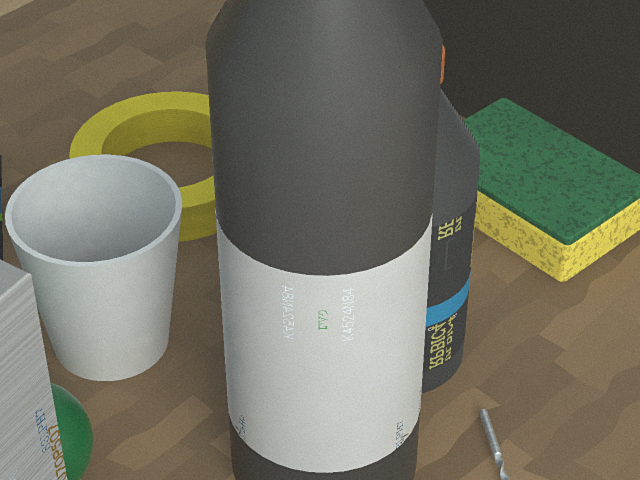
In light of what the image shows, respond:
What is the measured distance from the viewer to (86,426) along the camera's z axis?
2.152ft

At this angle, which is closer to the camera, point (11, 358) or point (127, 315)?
point (11, 358)

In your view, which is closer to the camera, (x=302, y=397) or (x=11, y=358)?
(x=11, y=358)

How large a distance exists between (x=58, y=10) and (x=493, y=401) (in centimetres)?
44.9

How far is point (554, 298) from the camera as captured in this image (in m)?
0.78

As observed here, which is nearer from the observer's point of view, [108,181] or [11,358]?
[11,358]

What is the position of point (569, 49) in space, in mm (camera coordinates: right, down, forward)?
(196, -150, 1147)

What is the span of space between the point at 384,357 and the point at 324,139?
0.12 m

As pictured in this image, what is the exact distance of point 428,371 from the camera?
0.71 meters

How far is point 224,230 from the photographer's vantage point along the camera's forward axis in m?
0.58

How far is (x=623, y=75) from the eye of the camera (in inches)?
44.14

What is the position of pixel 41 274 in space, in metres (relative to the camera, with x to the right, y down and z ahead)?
(-0.129, 0.016, 0.678)

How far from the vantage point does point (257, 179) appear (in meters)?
0.54

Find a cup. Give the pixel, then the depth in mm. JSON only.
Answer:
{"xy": [94, 224], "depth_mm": 744}

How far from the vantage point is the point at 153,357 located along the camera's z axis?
2.410 ft

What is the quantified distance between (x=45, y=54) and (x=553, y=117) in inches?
17.44

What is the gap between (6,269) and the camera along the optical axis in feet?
1.64

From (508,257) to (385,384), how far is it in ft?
0.70
